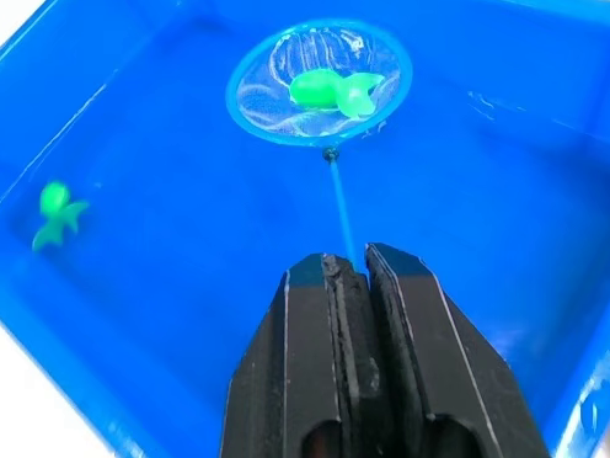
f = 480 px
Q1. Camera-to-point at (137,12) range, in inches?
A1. 11.7 inches

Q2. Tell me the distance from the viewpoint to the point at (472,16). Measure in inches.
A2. 7.2 inches

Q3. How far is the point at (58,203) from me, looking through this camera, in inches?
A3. 10.5 inches

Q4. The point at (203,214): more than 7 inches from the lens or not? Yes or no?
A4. yes

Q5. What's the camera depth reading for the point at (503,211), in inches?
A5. 7.7 inches

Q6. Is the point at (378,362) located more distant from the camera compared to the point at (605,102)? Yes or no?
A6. no

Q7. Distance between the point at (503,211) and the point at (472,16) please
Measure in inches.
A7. 3.1 inches

